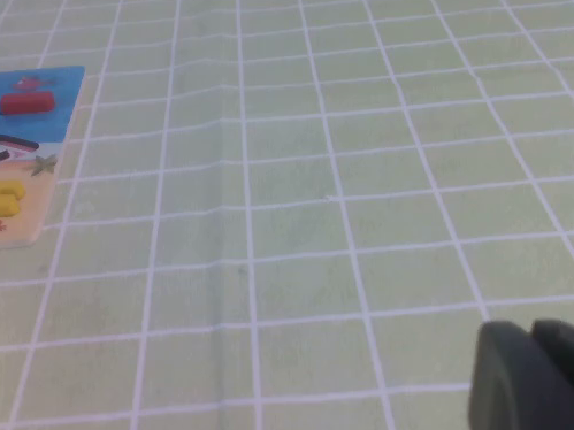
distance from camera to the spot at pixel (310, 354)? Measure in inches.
11.3 in.
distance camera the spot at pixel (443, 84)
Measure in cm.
44.1 cm.
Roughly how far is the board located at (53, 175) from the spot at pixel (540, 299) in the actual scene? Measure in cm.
26.9 cm.
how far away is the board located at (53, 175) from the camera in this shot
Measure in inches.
15.8 in.
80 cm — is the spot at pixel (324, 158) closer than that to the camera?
Yes.
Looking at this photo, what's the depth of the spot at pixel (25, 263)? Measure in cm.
34.7 cm.
